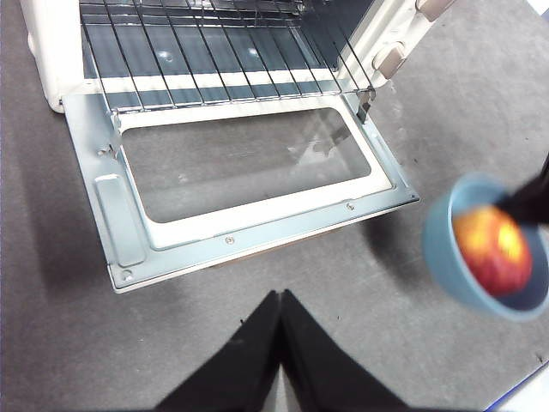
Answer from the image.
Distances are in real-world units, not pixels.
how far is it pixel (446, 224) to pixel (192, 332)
About 22.0 centimetres.
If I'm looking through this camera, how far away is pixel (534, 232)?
About 35.6 centimetres.
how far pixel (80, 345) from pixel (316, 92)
About 33.0 centimetres.
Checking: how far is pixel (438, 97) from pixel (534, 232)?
About 28.8 centimetres.
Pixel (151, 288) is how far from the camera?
About 30.2 centimetres.
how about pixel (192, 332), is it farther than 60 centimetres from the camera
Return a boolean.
False
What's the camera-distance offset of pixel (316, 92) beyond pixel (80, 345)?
About 16.8 centimetres.
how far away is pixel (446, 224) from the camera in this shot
About 32.1 centimetres.
